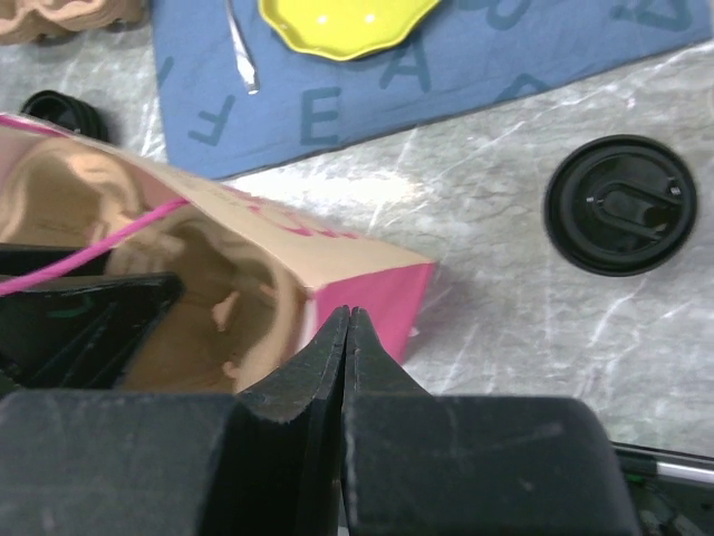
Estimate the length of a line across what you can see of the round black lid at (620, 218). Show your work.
Actual span ~ 8.7 cm
Endpoints: (620, 135), (620, 275)
Span in pixels = 275 - 135 = 140 px
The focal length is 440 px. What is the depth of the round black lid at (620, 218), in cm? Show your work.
Depth = focal length * actual span / span in pixels = 440 * 8.7 / 140 = 27.3 cm
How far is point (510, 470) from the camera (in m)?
0.03
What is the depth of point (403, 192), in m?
0.41
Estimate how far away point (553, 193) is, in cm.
28.3
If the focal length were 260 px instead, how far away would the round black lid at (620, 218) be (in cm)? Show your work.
Depth = focal length * actual span / span in pixels = 260 * 8.7 / 140 = 16.2 cm
